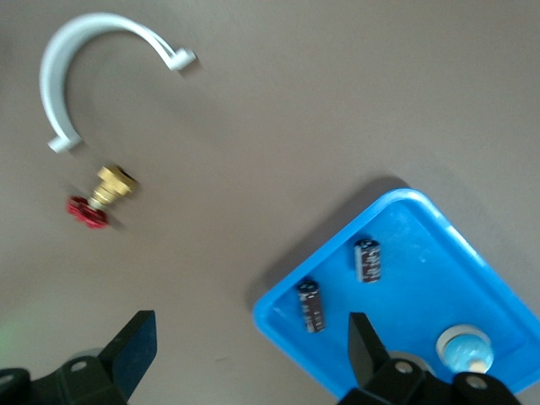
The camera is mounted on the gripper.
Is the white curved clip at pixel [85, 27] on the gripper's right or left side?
Left
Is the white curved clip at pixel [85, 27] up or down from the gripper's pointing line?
Up
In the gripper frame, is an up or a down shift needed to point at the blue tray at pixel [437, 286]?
Down
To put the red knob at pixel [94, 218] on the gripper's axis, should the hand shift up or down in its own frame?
Up
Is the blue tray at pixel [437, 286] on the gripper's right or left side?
Right
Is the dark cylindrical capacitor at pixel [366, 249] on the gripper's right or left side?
Right
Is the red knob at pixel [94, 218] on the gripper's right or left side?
Left
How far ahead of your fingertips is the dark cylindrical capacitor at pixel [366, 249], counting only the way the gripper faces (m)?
Around 0.216 m
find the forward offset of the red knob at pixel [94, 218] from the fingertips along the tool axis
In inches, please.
Around 9.0 in
